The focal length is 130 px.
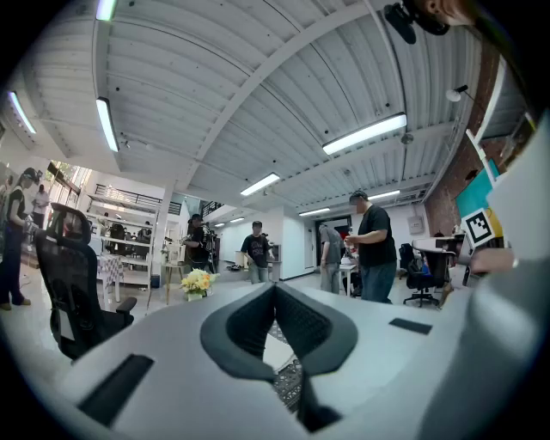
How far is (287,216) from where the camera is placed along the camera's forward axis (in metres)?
5.061

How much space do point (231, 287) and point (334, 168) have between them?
4.027m

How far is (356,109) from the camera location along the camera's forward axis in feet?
4.218

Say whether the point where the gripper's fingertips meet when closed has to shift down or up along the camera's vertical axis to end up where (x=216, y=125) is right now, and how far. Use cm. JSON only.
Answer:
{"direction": "up", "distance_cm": 136.7}

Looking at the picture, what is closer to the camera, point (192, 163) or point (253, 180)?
point (192, 163)

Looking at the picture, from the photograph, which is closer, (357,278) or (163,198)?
(357,278)

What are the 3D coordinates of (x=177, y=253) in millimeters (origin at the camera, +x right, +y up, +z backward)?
(-4097, -1511, -4721)

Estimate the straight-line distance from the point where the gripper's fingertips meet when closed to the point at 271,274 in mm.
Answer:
4583

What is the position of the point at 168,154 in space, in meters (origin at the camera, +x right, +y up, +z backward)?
(-2.168, 1.350, -2.098)

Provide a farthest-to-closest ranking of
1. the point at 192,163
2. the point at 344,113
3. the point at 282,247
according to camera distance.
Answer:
the point at 282,247 → the point at 192,163 → the point at 344,113

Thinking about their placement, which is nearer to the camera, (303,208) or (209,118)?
(209,118)

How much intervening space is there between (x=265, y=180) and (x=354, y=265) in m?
2.598

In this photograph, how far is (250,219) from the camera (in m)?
5.932

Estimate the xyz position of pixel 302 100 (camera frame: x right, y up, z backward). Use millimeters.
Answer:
(387, 1535, -1296)

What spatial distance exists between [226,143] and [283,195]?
250.6 centimetres

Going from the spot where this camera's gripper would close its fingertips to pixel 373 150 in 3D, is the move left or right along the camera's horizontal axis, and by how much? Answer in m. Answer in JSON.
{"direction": "right", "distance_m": 1.812}

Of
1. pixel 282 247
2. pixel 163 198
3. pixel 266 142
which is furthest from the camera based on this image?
pixel 282 247

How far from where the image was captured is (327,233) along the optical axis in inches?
84.67

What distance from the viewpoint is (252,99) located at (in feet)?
4.276

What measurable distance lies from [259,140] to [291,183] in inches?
54.93

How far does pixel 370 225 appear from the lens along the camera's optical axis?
1.156 metres

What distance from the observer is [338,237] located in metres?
2.177

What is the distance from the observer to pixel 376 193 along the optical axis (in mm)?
3250

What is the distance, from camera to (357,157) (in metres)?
2.068

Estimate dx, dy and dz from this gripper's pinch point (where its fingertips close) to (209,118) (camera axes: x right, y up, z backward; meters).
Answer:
(-0.950, 1.548, -1.403)

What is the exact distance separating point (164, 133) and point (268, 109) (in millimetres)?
1827

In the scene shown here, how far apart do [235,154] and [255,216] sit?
363.7cm
